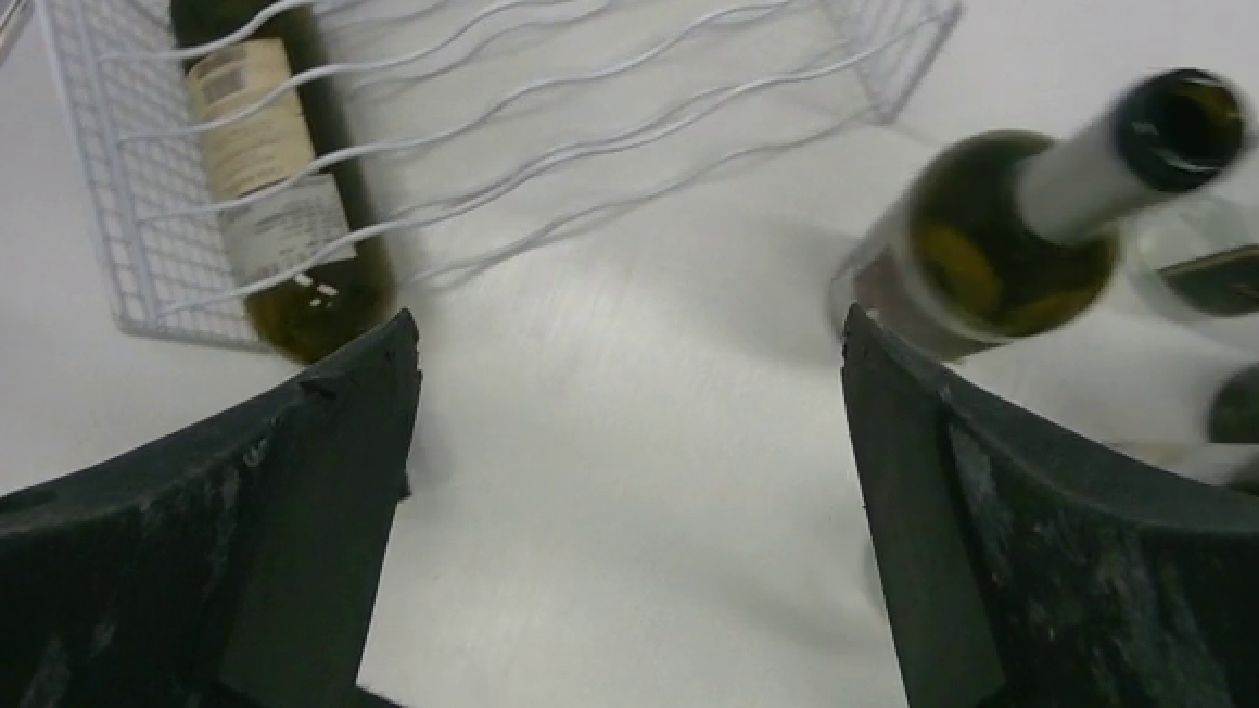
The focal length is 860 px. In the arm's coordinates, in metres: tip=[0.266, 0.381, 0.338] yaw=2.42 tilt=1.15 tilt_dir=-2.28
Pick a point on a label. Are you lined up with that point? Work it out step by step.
Label: at (1238, 281)
Where the gripper would land if lowered straight down: (679, 430)
Gap right in the picture ≈ 0.264 m
Gap up in the picture ≈ 0.059 m
Picture right, in the arm's axes = (cos(yaw), sin(yaw)) = (cos(2.42), sin(2.42)) = (-0.751, 0.661)
Picture up, in the arm's axes = (-sin(yaw), cos(yaw)) = (-0.661, -0.751)
Move = gap right × picture right + gap up × picture up = 0.264 × (-0.751, 0.661) + 0.059 × (-0.661, -0.751) = (-0.237, 0.130) m
New position = tip + move = (0.266, 0.381) + (-0.237, 0.130) = (0.029, 0.511) m
Distance to move = √((-0.237)² + 0.130²) = 0.270 m
Lined up (within 0.02 m)? 0.270 ≥ 0.02, so no
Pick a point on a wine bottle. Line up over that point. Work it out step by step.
Wine bottle: at (1257, 242)
Where the gripper would land if lowered straight down: (679, 430)
Gap right in the picture ≈ 0.256 m
Gap up in the picture ≈ 0.069 m
Picture right, in the arm's axes = (cos(yaw), sin(yaw)) = (cos(2.42), sin(2.42)) = (-0.751, 0.661)
Picture up, in the arm's axes = (-sin(yaw), cos(yaw)) = (-0.661, -0.751)
Move = gap right × picture right + gap up × picture up = 0.256 × (-0.751, 0.661) + 0.069 × (-0.661, -0.751) = (-0.238, 0.117) m
New position = tip + move = (0.266, 0.381) + (-0.238, 0.117) = (0.028, 0.498) m
Distance to move = √((-0.238)² + 0.117²) = 0.265 m
Lined up to begin with (within 0.02 m)? 0.265 ≥ 0.02, so no
